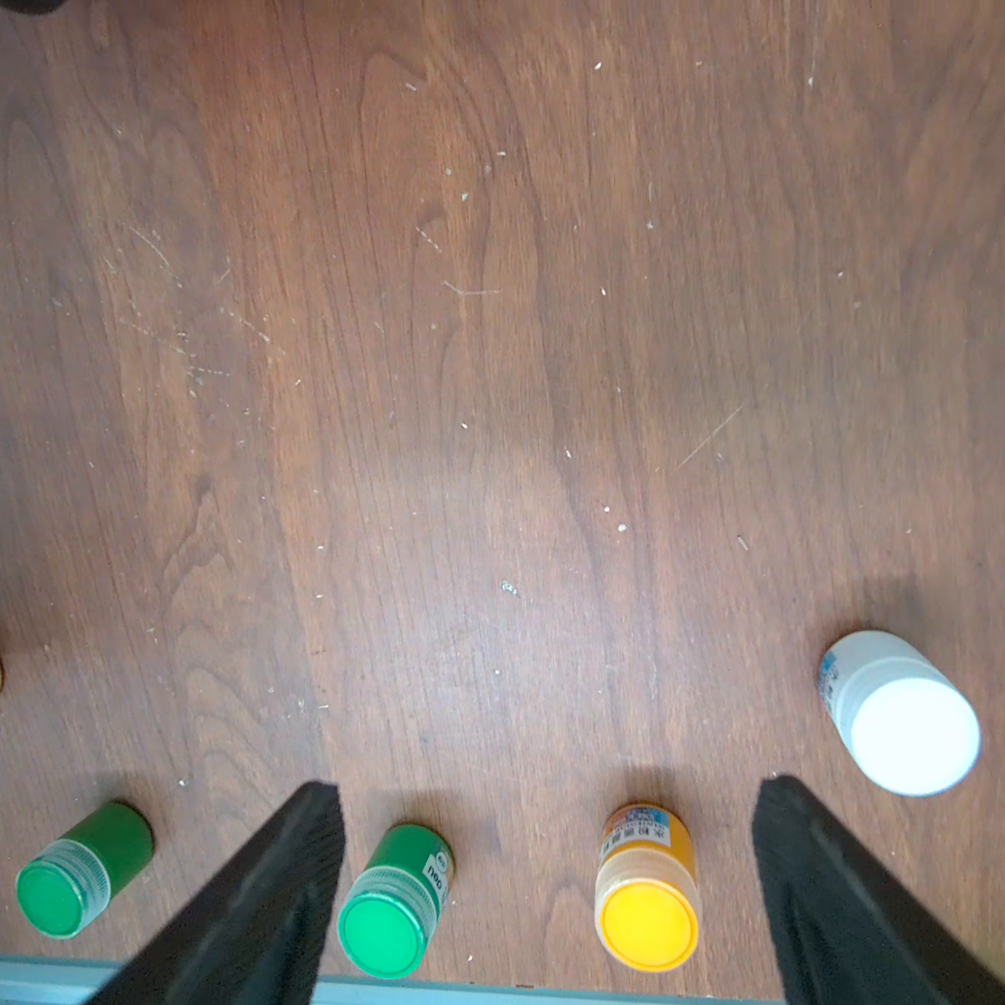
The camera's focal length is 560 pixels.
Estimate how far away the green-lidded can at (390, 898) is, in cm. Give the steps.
Real span ~ 3.2 cm
Endpoints: (354, 882), (438, 919)
Span in the image = sqrt((438 - 354)**2 + (919 - 882)**2) = 92 px
Distance = focal length * real span / span in the image = 560 * 3.2 / 92 = 19.5 cm
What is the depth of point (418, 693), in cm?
21.7
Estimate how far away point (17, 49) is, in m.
0.21
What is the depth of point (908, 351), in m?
0.17
